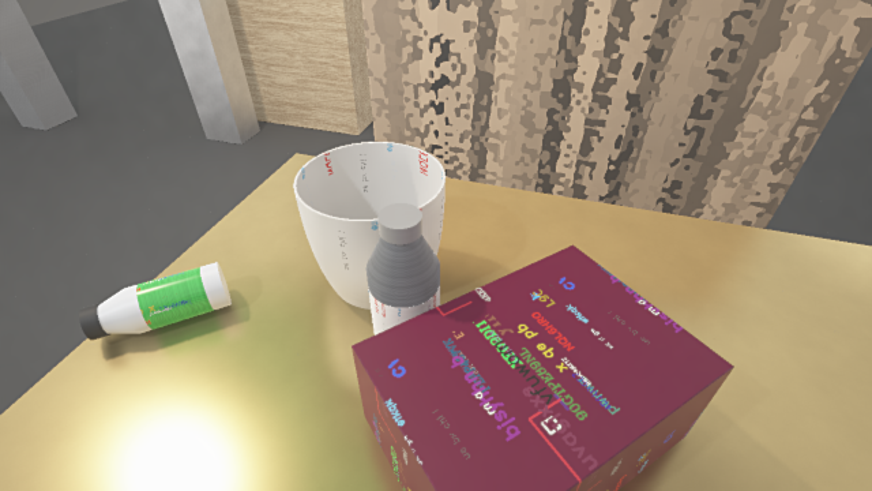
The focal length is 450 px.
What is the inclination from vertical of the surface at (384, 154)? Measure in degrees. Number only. 1
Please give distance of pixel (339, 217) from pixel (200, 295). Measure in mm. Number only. 152
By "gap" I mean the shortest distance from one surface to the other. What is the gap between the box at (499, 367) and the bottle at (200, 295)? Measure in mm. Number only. 176
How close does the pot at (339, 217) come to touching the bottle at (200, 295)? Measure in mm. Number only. 87
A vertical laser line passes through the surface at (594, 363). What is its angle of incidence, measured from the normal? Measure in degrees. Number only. 0
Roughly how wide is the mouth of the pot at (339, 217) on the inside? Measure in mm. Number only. 130
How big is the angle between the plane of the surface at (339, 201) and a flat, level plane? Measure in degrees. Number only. 84
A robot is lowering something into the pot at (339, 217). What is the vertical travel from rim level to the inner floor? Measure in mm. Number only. 116
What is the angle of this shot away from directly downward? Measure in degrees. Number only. 50
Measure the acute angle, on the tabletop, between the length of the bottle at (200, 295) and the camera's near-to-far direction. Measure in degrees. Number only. 63
